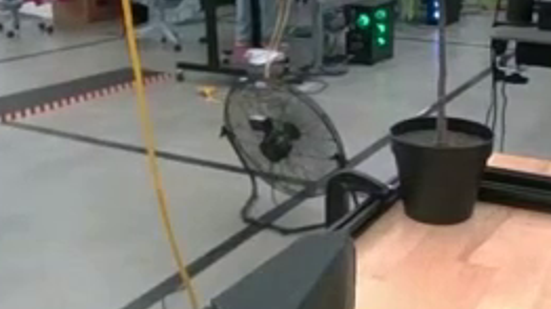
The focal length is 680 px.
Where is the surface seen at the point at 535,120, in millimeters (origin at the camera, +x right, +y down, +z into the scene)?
(1420, -180, 3547)

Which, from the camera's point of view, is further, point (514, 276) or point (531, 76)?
point (531, 76)

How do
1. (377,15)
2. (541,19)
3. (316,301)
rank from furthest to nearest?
(377,15) → (541,19) → (316,301)

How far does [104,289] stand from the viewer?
231.6 cm

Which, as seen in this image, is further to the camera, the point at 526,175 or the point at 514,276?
the point at 526,175

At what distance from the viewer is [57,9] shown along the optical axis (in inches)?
235.18

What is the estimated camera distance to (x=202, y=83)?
485.8 centimetres

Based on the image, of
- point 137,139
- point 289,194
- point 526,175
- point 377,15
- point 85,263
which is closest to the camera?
point 526,175

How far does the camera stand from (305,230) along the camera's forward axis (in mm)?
2639

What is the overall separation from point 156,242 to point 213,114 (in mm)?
1649

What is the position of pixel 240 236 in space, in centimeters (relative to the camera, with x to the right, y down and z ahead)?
(-11.4, 30.1, 261.3)

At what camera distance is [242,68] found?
4.832 m

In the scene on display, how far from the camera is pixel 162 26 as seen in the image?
5349 mm

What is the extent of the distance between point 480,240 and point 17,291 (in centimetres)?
194.1

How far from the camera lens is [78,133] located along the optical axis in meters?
3.870

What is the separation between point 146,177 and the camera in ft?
10.597

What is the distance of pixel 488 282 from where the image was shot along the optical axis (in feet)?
2.064

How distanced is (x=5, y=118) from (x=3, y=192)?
1090 millimetres

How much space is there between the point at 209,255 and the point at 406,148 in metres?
1.816

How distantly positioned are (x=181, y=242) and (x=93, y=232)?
13.98 inches

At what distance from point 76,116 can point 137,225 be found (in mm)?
1620

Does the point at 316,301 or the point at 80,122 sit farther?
the point at 80,122

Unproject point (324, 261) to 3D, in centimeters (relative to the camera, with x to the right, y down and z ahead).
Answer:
(0.7, 1.4, 9.0)
